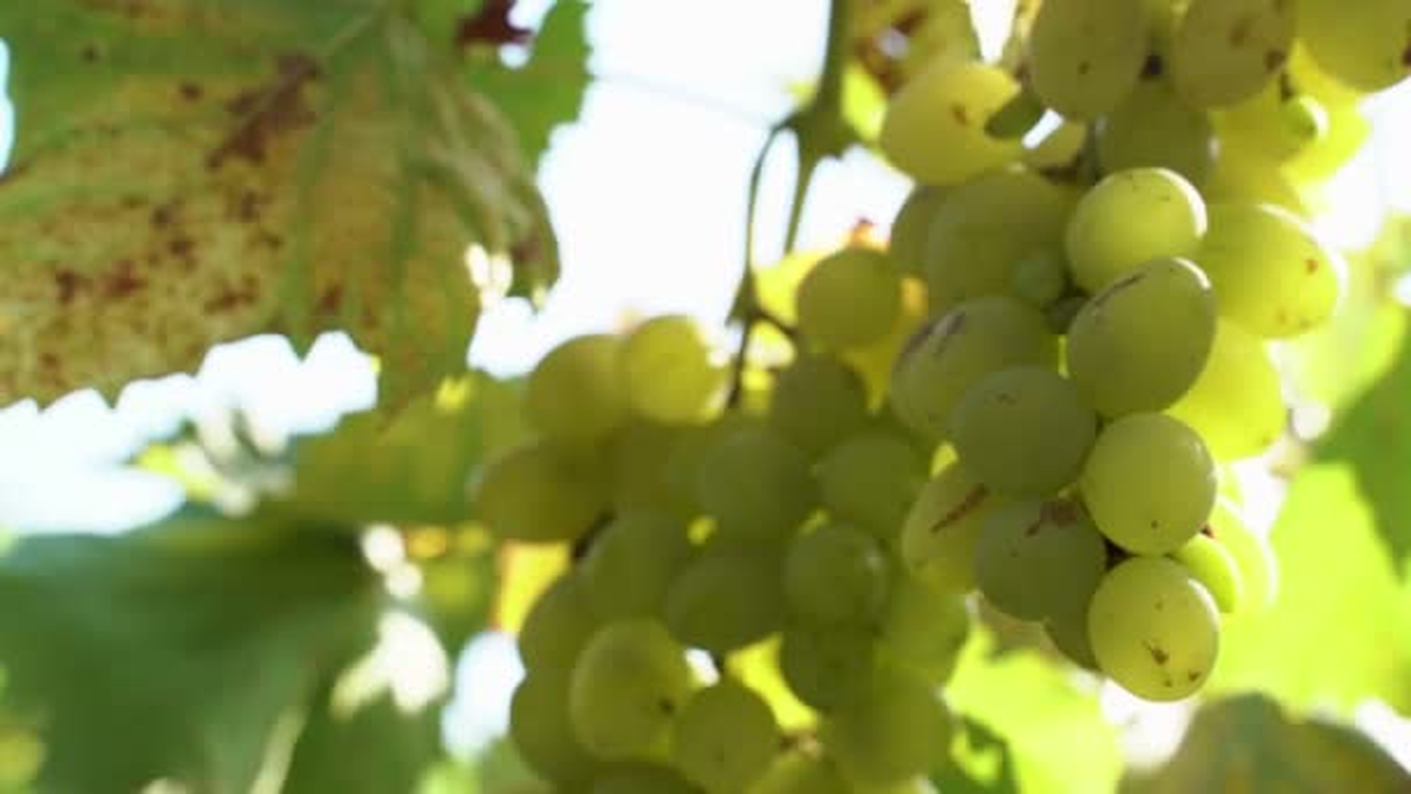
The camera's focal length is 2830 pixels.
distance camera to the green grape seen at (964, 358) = 12.1 inches
